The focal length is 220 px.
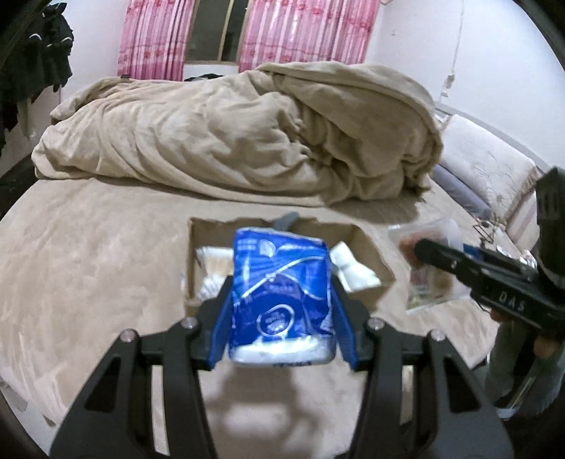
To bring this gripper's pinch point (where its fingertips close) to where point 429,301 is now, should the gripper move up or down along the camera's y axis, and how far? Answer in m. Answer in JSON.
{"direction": "down", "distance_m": 0.023}

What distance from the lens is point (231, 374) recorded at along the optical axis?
18.5 centimetres

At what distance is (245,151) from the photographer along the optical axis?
382 mm

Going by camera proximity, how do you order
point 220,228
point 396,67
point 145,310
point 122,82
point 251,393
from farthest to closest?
point 396,67
point 122,82
point 220,228
point 145,310
point 251,393

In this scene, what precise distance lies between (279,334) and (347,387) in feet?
0.606

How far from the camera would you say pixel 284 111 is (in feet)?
1.254

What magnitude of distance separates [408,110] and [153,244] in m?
0.499

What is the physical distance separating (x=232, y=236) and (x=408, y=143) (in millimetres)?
388

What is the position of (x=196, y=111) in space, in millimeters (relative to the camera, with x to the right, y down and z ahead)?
(-177, -247, 383)

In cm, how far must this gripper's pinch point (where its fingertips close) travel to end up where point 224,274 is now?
12.6

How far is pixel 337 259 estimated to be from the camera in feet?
0.998

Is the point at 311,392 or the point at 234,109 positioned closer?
the point at 311,392

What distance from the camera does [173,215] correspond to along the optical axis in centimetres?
35.3

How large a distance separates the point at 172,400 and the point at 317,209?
45.6 cm

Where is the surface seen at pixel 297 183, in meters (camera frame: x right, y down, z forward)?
(0.033, -0.096, 0.444)

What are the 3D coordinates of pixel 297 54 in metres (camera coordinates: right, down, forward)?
(0.191, -2.085, 1.960)

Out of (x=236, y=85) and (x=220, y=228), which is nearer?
(x=220, y=228)

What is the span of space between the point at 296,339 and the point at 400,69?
8.974ft

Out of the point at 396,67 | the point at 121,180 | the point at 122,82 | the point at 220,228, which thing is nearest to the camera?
the point at 220,228

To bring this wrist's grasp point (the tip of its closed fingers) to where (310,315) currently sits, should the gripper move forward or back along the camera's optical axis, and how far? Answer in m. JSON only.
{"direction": "back", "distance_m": 0.028}

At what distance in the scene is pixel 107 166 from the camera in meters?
0.358

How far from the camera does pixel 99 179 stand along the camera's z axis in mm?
383

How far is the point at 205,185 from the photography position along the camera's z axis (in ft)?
1.335

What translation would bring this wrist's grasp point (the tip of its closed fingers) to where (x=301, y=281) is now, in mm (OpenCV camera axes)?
(11, -7, -19)

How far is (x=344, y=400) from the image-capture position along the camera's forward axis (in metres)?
0.184

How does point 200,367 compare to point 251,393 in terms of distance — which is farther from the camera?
point 251,393

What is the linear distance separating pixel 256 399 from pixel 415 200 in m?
0.780
